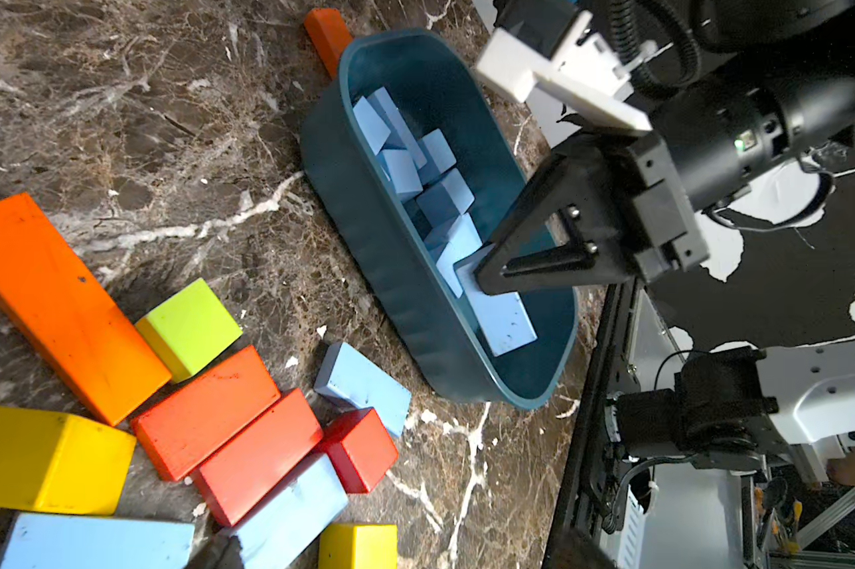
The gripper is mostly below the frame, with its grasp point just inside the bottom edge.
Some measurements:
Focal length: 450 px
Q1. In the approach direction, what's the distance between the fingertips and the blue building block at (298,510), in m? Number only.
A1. 0.086

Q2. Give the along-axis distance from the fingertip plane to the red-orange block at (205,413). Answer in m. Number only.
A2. 0.092

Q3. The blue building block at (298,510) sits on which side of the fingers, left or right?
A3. left

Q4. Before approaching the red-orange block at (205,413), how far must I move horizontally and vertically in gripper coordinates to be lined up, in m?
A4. 0.081 to the left, 0.043 down

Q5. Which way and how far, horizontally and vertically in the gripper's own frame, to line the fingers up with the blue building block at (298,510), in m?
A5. 0.044 to the left, 0.093 down

